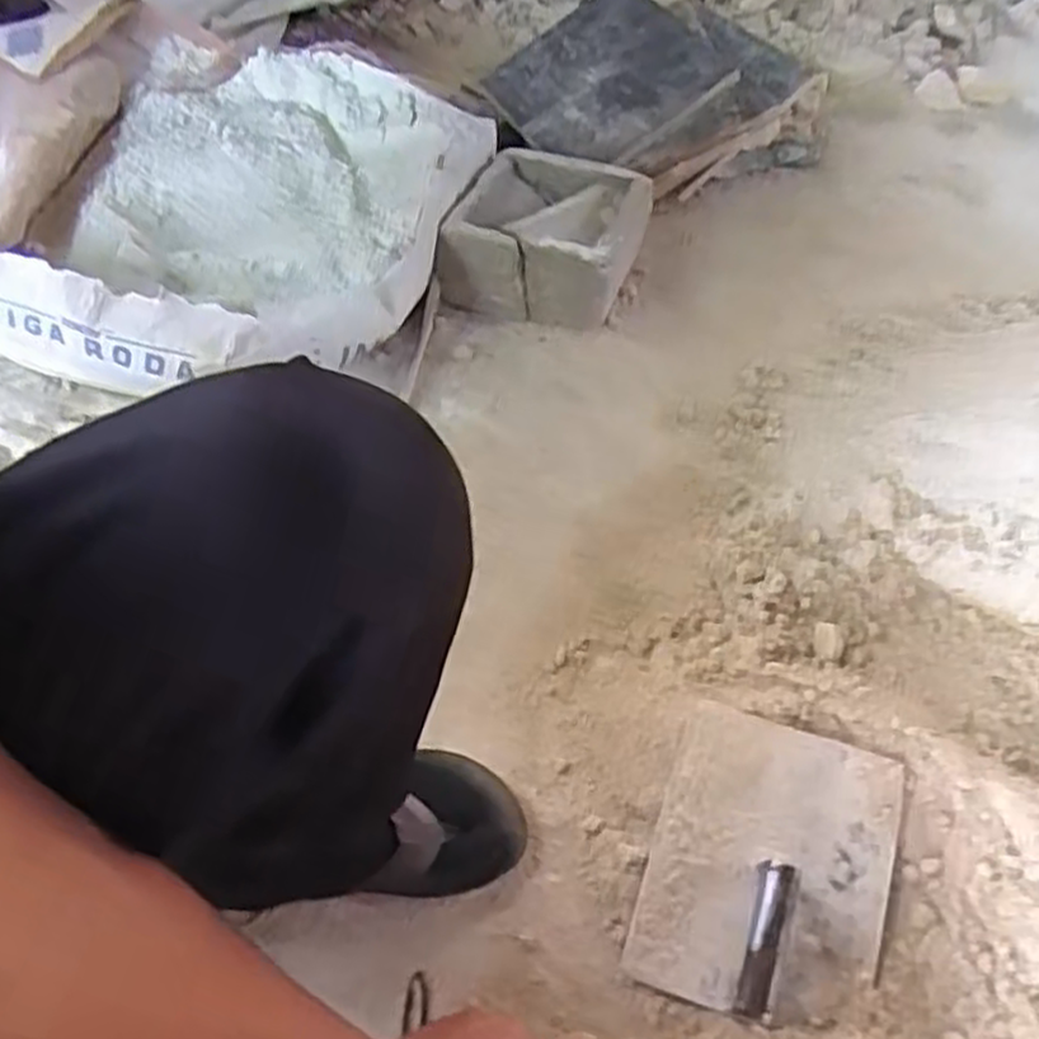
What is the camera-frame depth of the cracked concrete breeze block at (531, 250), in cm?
105.0
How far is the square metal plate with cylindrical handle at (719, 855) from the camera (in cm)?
64.9
